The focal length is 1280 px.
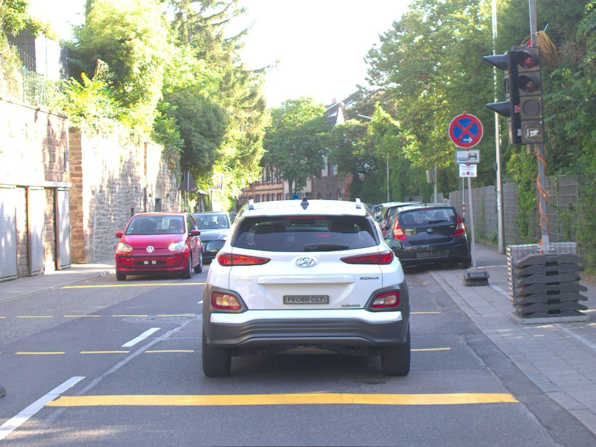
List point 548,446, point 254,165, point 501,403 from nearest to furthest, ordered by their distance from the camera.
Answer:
point 548,446 < point 501,403 < point 254,165

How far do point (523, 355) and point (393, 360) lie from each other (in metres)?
2.11

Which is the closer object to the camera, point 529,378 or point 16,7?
point 529,378

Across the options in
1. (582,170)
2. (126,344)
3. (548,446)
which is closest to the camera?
(548,446)

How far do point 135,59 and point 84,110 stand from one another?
394 cm

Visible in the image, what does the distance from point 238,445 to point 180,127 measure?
4386 cm

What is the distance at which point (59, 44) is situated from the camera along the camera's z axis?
36614mm

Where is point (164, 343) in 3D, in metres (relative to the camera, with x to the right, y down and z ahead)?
(-1.48, 1.32, 14.11)

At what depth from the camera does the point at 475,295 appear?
20.3 m

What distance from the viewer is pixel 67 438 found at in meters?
9.39

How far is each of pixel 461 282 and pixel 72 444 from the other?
15.8 meters

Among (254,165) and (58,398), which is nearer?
(58,398)

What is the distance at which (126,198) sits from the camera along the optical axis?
38351mm

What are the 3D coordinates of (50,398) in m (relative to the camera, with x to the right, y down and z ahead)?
(-2.00, 1.40, 10.28)

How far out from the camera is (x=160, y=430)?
868 centimetres

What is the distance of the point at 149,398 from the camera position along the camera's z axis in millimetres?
10246

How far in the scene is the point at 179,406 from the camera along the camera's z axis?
9.72 m

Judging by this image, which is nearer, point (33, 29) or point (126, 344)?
point (126, 344)

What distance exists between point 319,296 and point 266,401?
96 centimetres

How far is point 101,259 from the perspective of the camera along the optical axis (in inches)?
1397

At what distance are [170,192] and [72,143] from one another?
14874mm

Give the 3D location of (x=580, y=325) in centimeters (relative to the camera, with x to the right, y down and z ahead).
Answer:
(326, 117, 1475)

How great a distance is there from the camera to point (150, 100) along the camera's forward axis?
1605 inches
